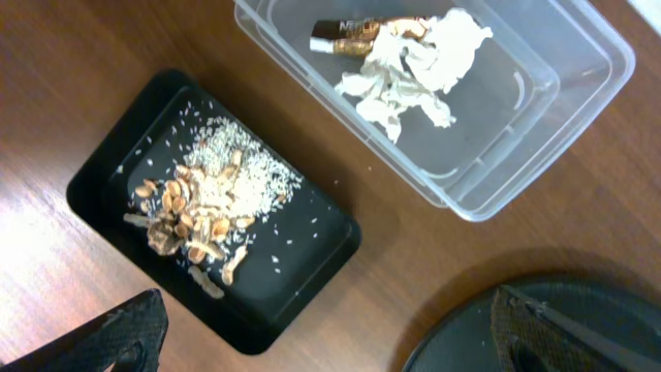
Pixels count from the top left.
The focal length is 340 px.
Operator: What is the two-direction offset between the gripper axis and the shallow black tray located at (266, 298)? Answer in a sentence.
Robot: To center the shallow black tray located at (266, 298) on the tool axis, the gripper moves 7.4 centimeters left and 20.9 centimeters down.
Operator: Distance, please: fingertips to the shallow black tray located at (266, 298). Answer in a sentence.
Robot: Right now, the shallow black tray located at (266, 298) is 31.0 centimeters from the gripper tips.
